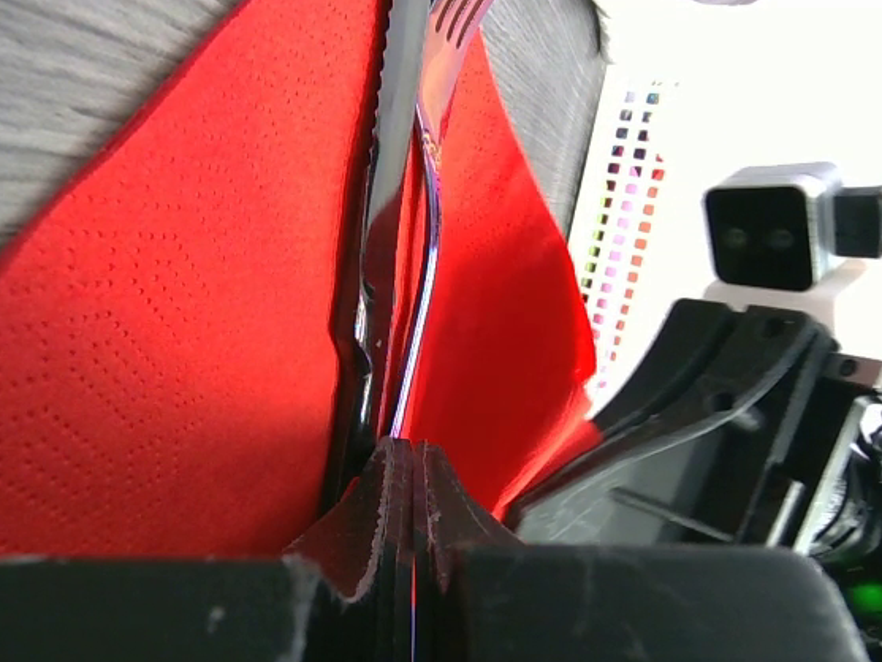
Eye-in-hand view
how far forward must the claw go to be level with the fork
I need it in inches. 2.3 inches.
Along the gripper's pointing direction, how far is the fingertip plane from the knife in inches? 0.3 inches.
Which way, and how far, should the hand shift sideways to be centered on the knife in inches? Left: 0.3 inches.
